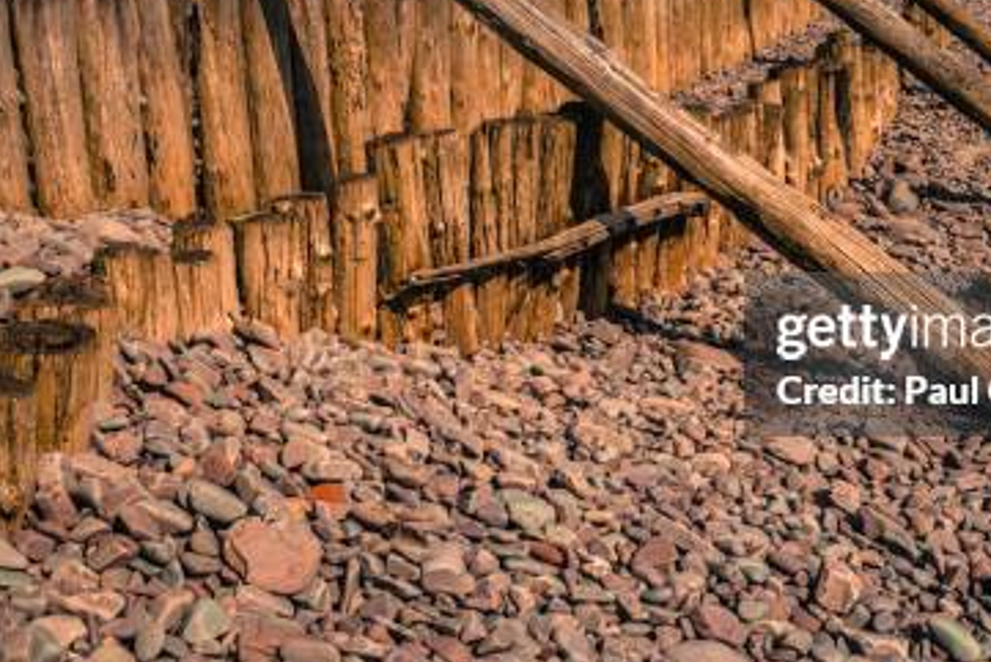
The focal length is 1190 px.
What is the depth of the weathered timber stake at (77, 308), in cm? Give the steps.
Opposite edges: (18, 298), (108, 393)
Real span: about 35.6 cm
Span in pixels = sqrt((108 - 18)^2 + (393 - 298)^2) = 131 px
Distance = focal length * real span / span in pixels = 1190 * 35.6 / 131 = 323.4 cm
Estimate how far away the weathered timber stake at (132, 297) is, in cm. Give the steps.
Opposite edges: (134, 242), (134, 337)
Real span: about 29.0 cm
Span in pixels = 337 - 242 = 95 px
Distance = focal length * real span / span in pixels = 1190 * 29.0 / 95 = 363.3 cm
